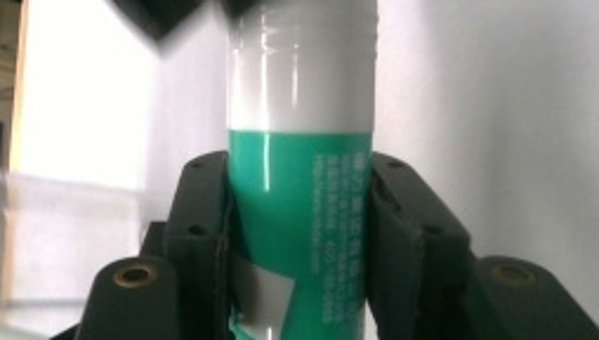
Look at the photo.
How far from the camera would you say the green-and-white glue stick @ (303, 237) is?

7.5 cm

Camera-to-spot at pixel (541, 296) range?

6.7 cm

how far apart the spot at pixel (390, 242) and the spot at pixel (541, 296)

2.0 cm

What's the z-distance of the spot at pixel (465, 142) from the camera?

14.3 cm

Estimate how far from the lens the spot at pixel (428, 199) is.

8.2 cm

Need to know if the spot at pixel (41, 105) is further from the camera than the spot at pixel (220, 331). Return a boolean.

true

Depth reading at the spot at pixel (390, 242)?

7.8 cm

Depth of the spot at pixel (310, 204) from the viewer?

7.4 cm

